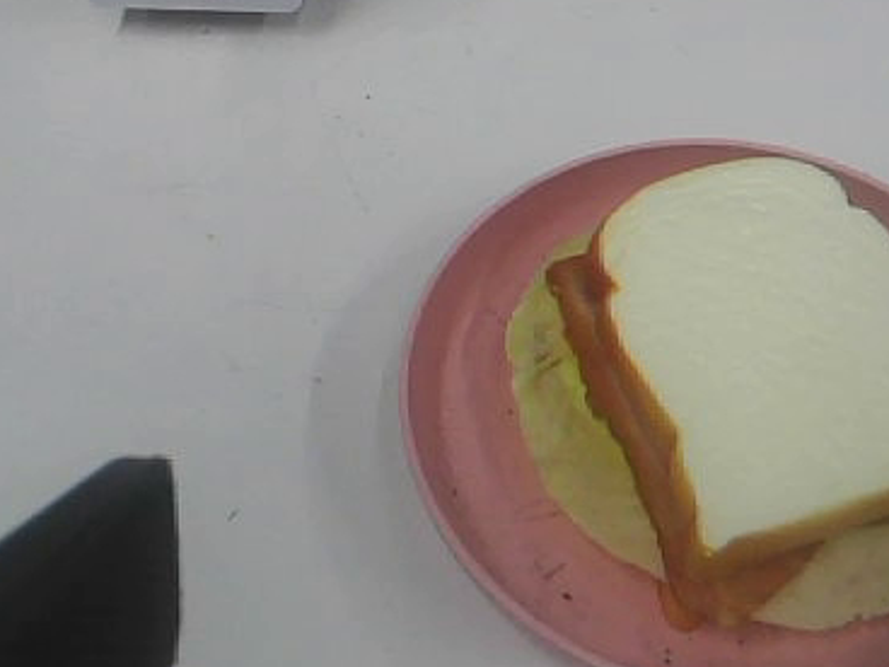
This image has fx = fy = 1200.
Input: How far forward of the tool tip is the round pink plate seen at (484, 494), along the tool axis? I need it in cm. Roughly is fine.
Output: Approximately 23 cm
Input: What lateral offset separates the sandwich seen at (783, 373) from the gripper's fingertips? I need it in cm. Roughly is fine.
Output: 7 cm right
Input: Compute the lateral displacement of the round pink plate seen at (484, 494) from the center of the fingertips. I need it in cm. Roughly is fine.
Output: 2 cm left
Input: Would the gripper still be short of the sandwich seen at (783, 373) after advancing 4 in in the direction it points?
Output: Yes
